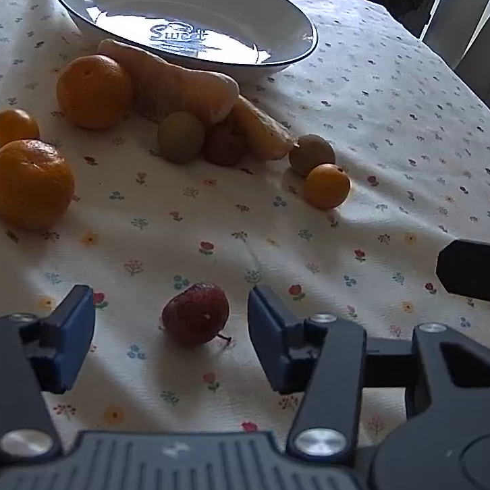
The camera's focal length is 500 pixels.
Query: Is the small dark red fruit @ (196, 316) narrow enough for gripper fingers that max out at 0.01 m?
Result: No.
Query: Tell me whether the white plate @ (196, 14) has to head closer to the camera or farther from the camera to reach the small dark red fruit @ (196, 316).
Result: Closer.
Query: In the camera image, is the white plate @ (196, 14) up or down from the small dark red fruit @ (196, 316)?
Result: Up.
